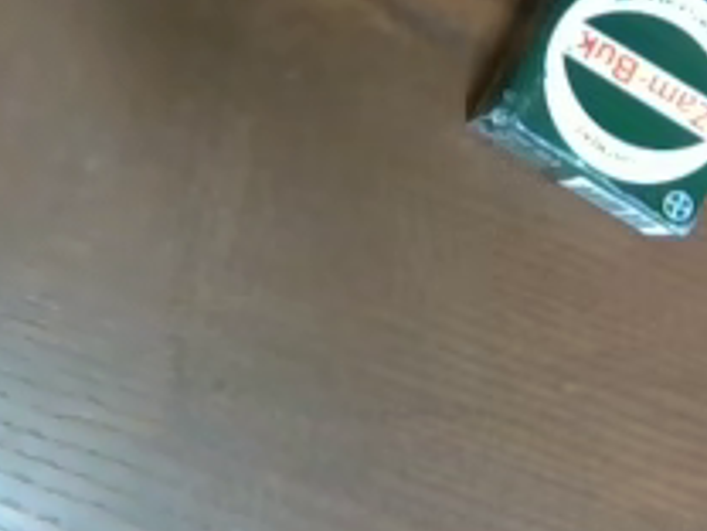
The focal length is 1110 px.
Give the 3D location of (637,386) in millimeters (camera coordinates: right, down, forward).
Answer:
(79, 34, 340)

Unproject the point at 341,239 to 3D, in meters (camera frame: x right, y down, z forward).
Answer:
(-0.005, -0.008, 0.320)

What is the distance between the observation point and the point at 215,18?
311mm

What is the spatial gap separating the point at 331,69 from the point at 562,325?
0.099 m

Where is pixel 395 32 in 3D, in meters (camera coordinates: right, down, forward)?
(0.011, -0.068, 0.322)

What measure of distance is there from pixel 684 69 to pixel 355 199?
3.75 inches

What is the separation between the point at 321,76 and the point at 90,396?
0.367 feet

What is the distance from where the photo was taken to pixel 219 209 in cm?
31.3

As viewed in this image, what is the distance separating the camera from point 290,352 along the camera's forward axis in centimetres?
31.9

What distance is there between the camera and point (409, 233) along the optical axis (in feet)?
1.064

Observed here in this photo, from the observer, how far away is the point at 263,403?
31.7 centimetres

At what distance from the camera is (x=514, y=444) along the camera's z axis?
333 millimetres

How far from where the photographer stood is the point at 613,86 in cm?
30.8

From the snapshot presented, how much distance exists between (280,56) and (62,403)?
116 mm

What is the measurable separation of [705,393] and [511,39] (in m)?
0.116

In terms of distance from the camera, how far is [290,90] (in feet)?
1.036

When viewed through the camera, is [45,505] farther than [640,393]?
No

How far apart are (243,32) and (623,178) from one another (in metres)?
0.111

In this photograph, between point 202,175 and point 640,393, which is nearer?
point 202,175

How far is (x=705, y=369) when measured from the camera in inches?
13.53
